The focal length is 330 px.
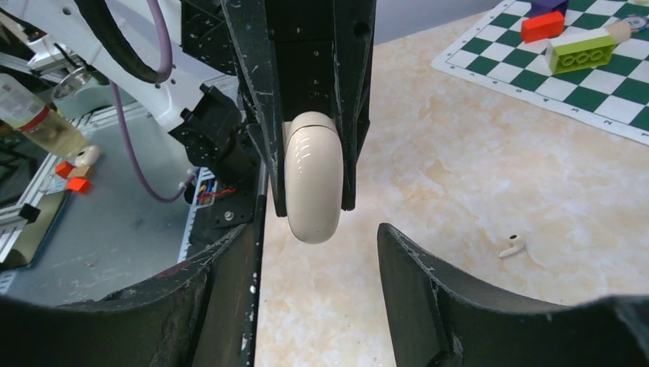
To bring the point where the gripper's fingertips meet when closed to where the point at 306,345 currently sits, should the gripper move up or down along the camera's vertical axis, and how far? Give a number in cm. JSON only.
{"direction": "down", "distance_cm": 15.3}

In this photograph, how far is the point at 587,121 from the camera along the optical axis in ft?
1.315

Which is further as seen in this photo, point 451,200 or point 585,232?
point 451,200

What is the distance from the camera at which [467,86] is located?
0.496 metres

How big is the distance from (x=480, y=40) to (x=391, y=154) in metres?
0.270

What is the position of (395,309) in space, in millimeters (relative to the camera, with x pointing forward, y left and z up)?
(114, -24, -42)

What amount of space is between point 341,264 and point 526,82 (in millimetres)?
364

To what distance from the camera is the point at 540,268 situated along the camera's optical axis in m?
0.326

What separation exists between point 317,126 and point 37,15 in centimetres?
36.9

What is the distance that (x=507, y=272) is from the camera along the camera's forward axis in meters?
0.335

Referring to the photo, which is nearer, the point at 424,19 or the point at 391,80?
the point at 391,80

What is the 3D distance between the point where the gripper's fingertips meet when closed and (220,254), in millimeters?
54

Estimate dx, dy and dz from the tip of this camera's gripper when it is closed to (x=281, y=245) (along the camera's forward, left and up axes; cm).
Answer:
(29.2, 5.4, -5.8)

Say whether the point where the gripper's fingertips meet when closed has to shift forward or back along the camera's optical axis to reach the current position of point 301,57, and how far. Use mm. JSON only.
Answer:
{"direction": "forward", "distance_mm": 30}

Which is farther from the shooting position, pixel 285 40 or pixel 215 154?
pixel 215 154

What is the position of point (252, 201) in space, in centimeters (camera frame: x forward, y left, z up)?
(48.8, 10.6, -2.3)

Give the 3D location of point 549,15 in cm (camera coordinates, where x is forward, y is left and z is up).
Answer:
(49.1, -33.7, 25.5)

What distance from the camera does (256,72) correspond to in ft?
0.489

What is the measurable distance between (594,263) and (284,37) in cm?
34.9

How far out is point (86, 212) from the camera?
608mm

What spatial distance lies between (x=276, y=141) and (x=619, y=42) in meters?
0.548

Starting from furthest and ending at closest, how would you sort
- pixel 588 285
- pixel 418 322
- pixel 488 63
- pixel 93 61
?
pixel 488 63 > pixel 93 61 > pixel 588 285 > pixel 418 322

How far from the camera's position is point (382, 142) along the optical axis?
1.599 feet

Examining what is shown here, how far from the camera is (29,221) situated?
0.634 m

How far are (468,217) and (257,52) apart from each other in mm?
318

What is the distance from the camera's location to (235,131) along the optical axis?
461mm

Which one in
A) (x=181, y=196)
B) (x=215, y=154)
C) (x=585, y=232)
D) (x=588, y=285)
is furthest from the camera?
(x=181, y=196)
